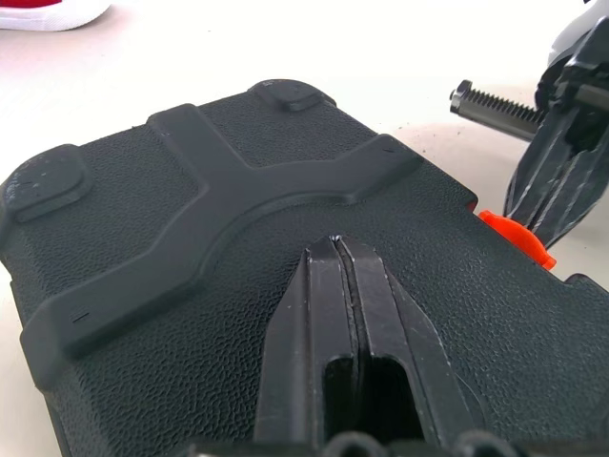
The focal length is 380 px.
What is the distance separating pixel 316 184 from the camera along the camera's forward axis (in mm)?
119

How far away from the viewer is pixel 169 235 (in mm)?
105

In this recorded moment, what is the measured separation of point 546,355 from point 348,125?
0.336ft

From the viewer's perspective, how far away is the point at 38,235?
4.30 inches

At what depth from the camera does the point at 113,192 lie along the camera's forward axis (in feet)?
0.397

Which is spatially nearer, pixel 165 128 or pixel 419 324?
pixel 419 324

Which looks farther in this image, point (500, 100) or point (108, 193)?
point (500, 100)

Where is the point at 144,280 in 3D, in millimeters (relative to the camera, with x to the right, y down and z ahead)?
(-40, 13, 95)

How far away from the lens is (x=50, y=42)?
29.2 centimetres

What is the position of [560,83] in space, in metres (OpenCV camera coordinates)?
(0.098, -0.056, 0.144)

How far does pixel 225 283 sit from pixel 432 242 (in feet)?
0.194

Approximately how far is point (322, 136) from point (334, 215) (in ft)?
0.145

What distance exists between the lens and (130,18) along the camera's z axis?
329mm

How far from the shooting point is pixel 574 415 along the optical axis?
80 mm

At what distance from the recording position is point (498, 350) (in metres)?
0.088

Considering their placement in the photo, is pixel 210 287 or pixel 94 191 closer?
pixel 210 287

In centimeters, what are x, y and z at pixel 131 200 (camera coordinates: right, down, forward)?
(-5.4, -0.9, 11.8)

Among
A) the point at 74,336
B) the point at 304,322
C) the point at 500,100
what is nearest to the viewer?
the point at 304,322

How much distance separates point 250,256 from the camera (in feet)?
0.335

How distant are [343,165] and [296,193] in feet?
0.071

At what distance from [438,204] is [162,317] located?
0.286ft

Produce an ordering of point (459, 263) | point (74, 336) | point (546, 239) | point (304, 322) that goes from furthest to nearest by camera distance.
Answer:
1. point (546, 239)
2. point (459, 263)
3. point (74, 336)
4. point (304, 322)
